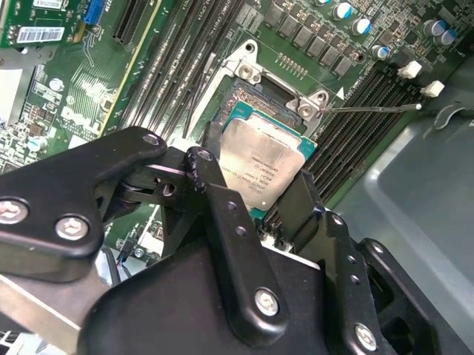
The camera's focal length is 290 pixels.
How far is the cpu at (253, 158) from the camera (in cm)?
15.2
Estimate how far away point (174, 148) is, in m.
0.120
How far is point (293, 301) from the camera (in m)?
0.077
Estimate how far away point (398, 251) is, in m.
0.163
